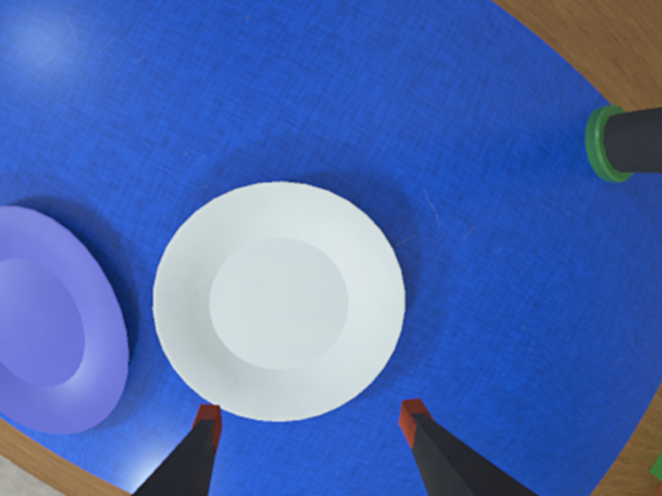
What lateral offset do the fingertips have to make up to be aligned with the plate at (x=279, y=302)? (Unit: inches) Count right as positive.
-0.6
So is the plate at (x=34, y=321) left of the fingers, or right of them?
left
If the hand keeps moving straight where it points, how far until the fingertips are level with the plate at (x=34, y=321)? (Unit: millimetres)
181
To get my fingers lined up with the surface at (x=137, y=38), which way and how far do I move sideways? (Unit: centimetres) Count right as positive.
-14.4
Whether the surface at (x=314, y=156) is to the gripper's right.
Yes.
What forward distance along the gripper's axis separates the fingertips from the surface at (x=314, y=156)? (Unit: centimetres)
19.8
